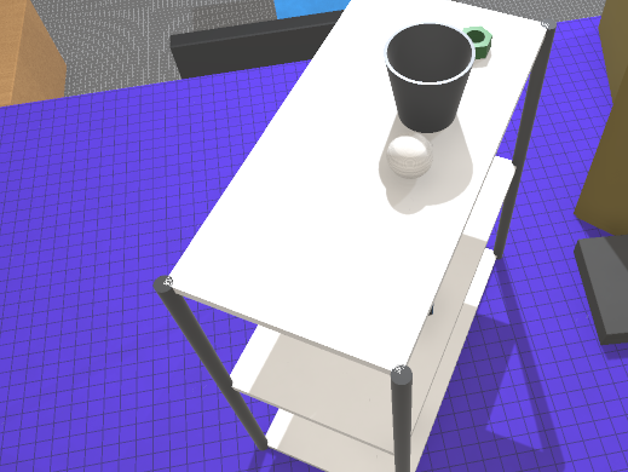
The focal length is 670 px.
Tell me by how much the box at x=618, y=289 is farther from the camera than the cup at x=428, y=63.
Around 35.9 cm, I think.

Tell me by how much the spot at pixel x=585, y=22 is farther from the camera than the ball at x=409, y=155.
Around 81.8 cm, I think.

Tell me by how much the spot at pixel x=598, y=202 is farther from the camera than the spot at pixel x=366, y=185.
Around 45.7 cm, I think.

Tell me by how much the spot at pixel x=581, y=211 is farther from the camera than the spot at pixel x=405, y=23.
Around 38.2 cm, I think.

